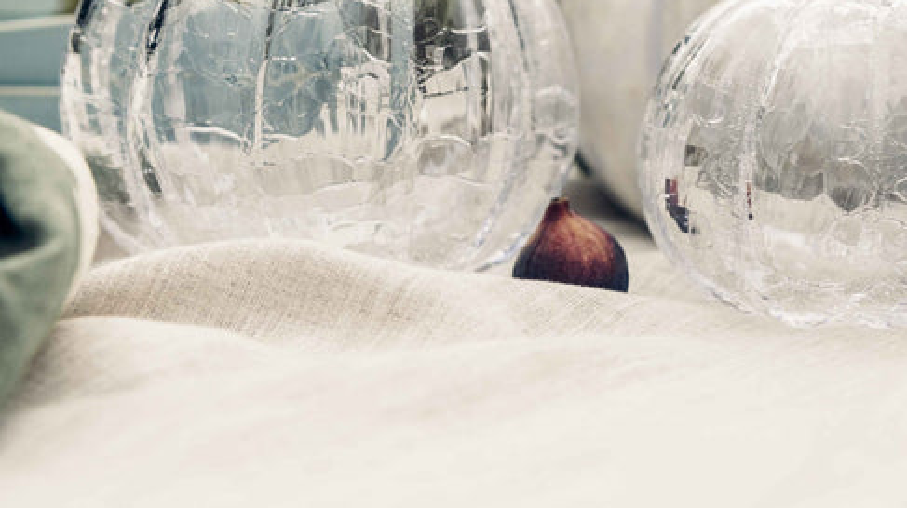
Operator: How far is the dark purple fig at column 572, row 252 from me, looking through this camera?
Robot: 0.767 metres
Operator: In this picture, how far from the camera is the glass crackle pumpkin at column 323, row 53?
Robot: 0.768 metres
